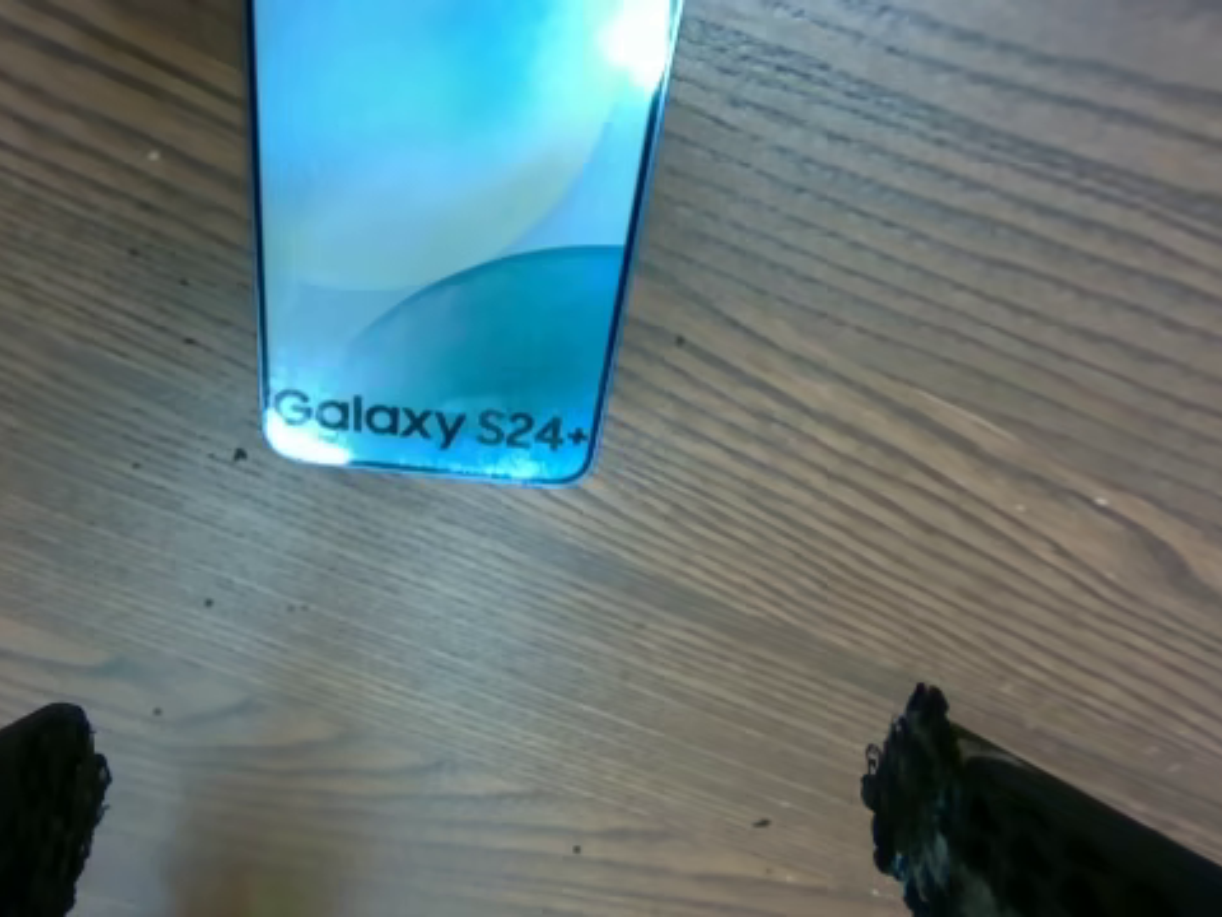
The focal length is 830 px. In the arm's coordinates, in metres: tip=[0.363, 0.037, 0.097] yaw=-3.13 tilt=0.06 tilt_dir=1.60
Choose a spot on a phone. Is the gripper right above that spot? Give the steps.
Phone: at (459, 113)
Where the gripper would land: (500, 395)
Gap right in the picture ≈ -0.007 m
Gap up in the picture ≈ 0.057 m
Picture right, in the arm's axes = (cos(yaw), sin(yaw)) = (cos(-3.13), sin(-3.13)) = (-1.000, -0.012)
Picture up, in the arm's axes = (-sin(yaw), cos(yaw)) = (0.012, -1.000)
Move = gap right * picture right + gap up * picture up = -0.007 * (-1.000, -0.012) + 0.057 * (0.012, -1.000) = (0.008, -0.057) m
Target = tip + move = (0.363, 0.037) + (0.008, -0.057) = (0.371, -0.020) m
Distance to move = sqrt(0.008^2 + (-0.057)^2) = 0.058 m
Lined up (within 0.02 m)? 0.058 >= 0.02, so no
